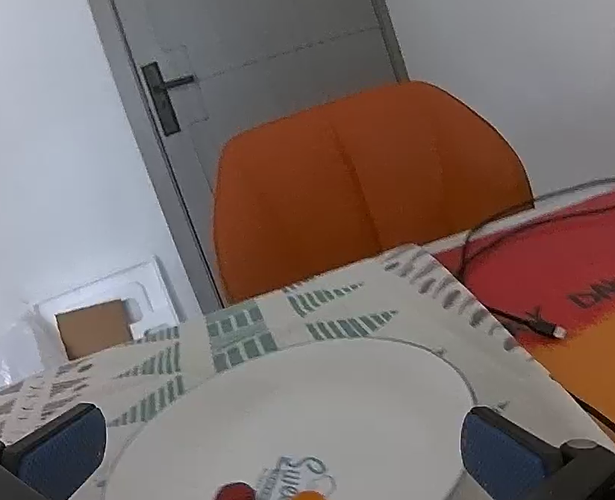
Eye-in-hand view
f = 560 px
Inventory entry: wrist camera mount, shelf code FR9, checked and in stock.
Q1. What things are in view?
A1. There is a chair, a door with a handle, a patterned table covering with a large white oval on it, a black cable, a brown piece by the wall, small red and orange objects, and two gripper fingers.

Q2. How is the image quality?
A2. The image is somewhat soft and grainy, with dim, even lighting.

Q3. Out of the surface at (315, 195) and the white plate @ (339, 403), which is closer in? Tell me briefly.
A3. Looks like the white plate @ (339, 403).

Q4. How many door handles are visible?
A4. One

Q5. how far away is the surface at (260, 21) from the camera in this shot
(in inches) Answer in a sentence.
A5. It's roughly 60.1 inches from the lens.

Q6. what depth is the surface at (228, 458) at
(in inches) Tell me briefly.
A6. Estimated at 12.2 inches.

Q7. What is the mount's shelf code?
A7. The shelf code is FR9.

